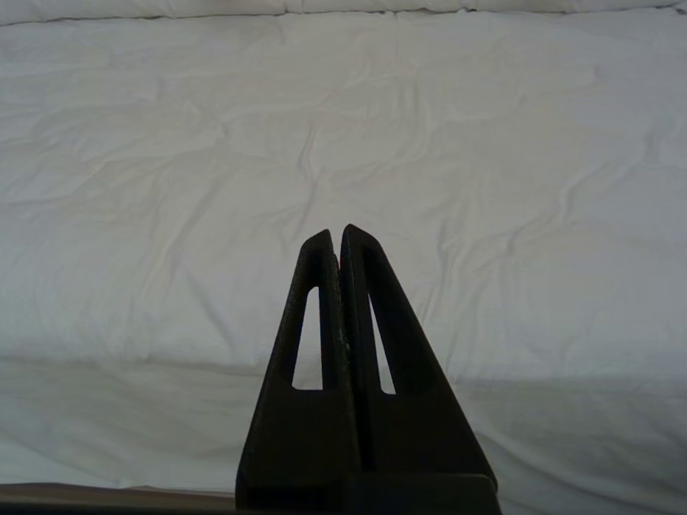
**Less than 60 cm between the lens and the point at <315, 39>?
A) Yes B) No**
B

**Less than 60 cm between the lens and the point at <220, 361>?
A) No B) Yes**
B

**Less than 20 cm between the lens and the point at <480, 282>?
A) Yes B) No**
B

**Less than 100 cm between the lens and the point at <54, 221>?
A) Yes B) No**
A

**Less than 100 cm between the lens and the point at <183, 167>?
A) No B) Yes**
B

**Less than 30 cm between the lens and the point at <439, 310>?
A) Yes B) No**
B

**Give me the direct distance from the point at <480, 282> to the point at <183, 167>.
A) 39.2 cm B) 16.5 cm C) 25.4 cm D) 10.7 cm**
A

